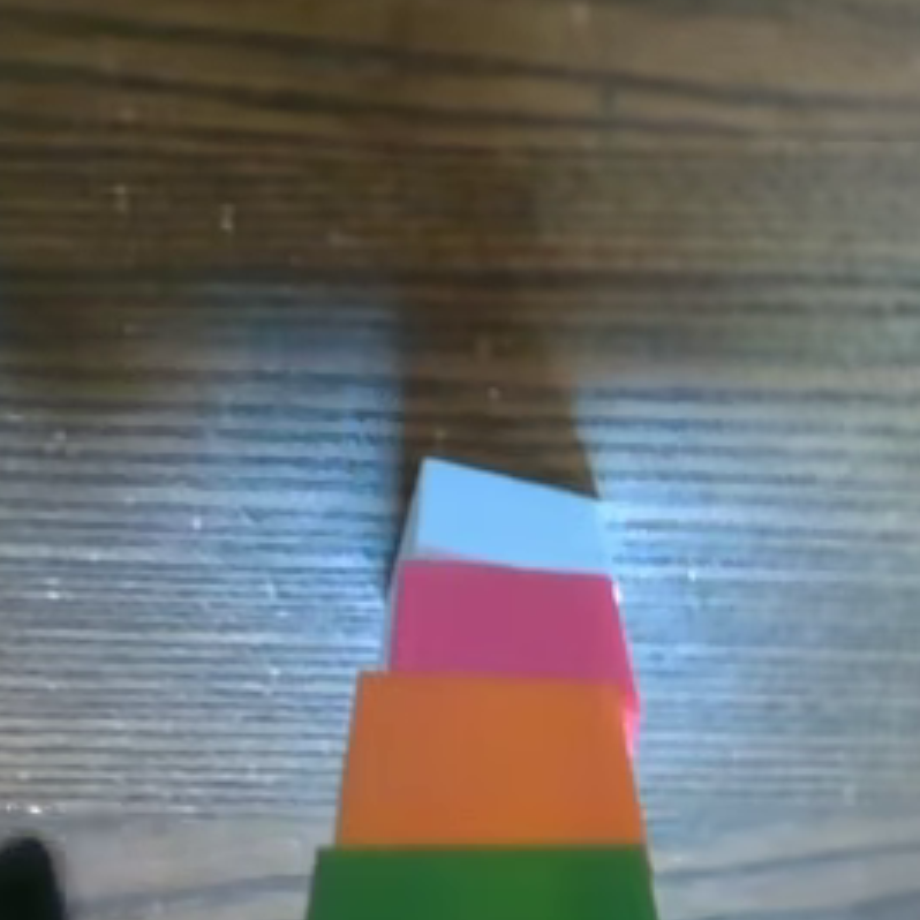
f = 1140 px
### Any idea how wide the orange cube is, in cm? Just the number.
2.4

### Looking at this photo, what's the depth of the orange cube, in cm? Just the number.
9.9

